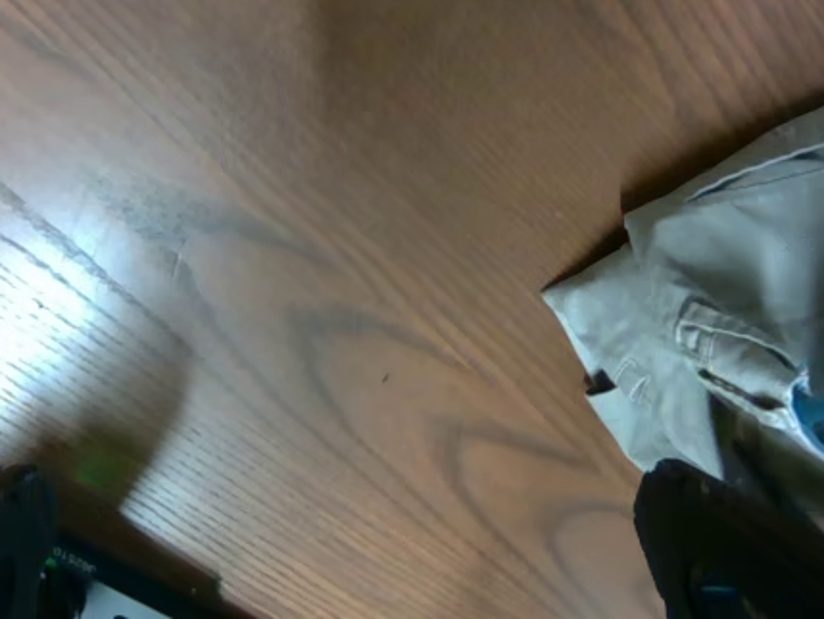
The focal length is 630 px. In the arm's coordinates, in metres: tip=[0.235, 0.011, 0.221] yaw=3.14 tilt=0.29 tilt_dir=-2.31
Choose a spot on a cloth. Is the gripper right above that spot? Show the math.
Cloth: at (769, 308)
Going straight down, the gripper lands at: (255, 230)
Error right in the picture ≈ 0.238 m
Error up in the picture ≈ -0.030 m
Picture right, in the arm's axes = (cos(yaw), sin(yaw)) = (cos(3.14), sin(3.14)) = (-1.000, 0.002)
Picture up, in the arm's axes = (-sin(yaw), cos(yaw)) = (-0.002, -1.000)
Move = error right × picture right + error up × picture up = 0.238 × (-1.000, 0.002) + (-0.030) × (-0.002, -1.000) = (-0.238, 0.030) m
Target = tip + move = (0.235, 0.011) + (-0.238, 0.030) = (-0.003, 0.041) m
Length of the move = √((-0.238)² + 0.030²) = 0.240 m
Lined up (within 0.02 m)? 0.240 ≥ 0.02, so no
